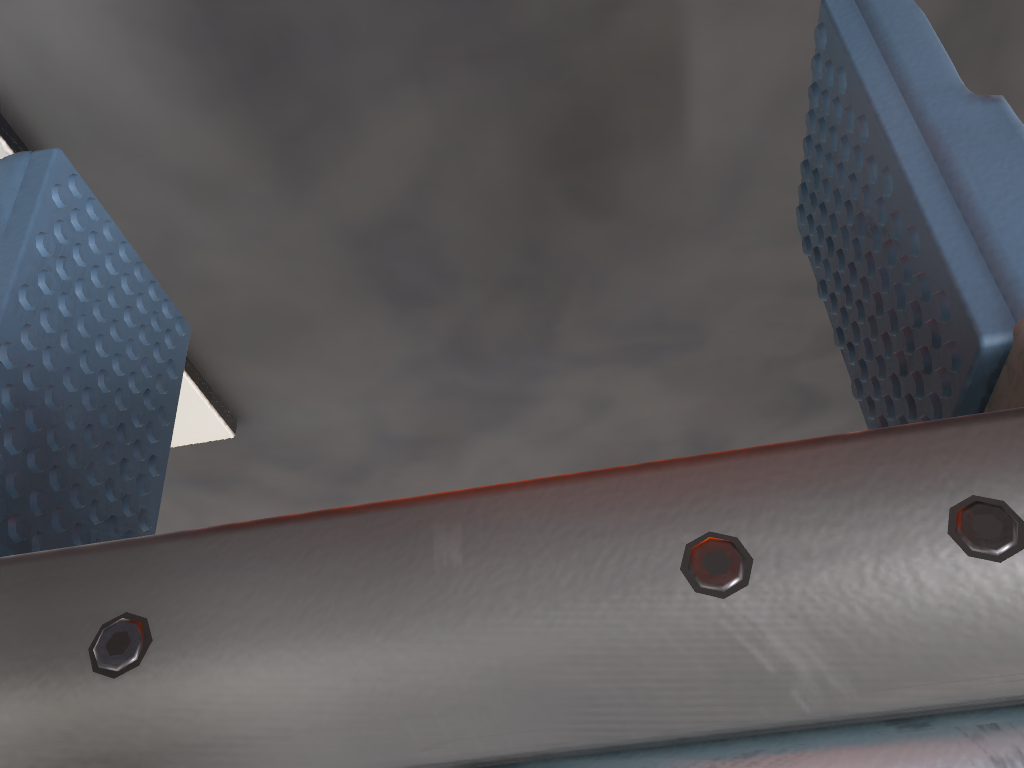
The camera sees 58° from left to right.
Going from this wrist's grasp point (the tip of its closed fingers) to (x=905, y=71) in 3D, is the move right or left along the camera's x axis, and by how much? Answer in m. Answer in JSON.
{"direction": "right", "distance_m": 0.049}

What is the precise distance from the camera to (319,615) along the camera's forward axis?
66mm

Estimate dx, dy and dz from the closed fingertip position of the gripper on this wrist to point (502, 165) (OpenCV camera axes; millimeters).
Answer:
(6, -12, 38)

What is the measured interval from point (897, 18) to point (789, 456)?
6.2 centimetres

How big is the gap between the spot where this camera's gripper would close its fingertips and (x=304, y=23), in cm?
3.9

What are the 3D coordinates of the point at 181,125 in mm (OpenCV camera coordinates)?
(-55, -43, 154)

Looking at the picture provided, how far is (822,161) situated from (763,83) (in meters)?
0.046

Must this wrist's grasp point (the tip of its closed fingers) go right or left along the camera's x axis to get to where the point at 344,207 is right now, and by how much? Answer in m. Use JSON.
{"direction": "left", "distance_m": 0.023}

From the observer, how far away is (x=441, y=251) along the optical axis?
0.600 ft

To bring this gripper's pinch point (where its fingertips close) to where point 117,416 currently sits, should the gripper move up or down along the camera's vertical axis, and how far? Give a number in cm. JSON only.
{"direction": "down", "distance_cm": 3.2}

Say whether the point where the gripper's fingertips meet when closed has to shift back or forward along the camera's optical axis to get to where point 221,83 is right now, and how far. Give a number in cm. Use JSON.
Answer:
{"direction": "forward", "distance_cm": 2.0}

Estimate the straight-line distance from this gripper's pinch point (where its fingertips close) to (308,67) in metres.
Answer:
0.039

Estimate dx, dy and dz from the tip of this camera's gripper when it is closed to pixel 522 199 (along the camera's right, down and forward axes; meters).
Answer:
(0.010, -0.007, 0.045)

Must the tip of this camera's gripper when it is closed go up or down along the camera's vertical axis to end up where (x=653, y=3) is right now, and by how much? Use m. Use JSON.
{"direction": "up", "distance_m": 0.031}

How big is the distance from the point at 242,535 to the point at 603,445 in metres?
0.180

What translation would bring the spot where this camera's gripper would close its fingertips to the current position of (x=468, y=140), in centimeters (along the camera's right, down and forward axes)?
(0.0, -1.5, 3.3)

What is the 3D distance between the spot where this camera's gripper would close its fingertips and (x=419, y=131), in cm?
3.5

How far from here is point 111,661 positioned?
0.067 m

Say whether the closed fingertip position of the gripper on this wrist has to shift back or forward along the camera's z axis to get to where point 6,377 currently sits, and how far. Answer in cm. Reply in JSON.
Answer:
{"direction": "back", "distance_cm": 2.8}

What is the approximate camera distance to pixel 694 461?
68 mm
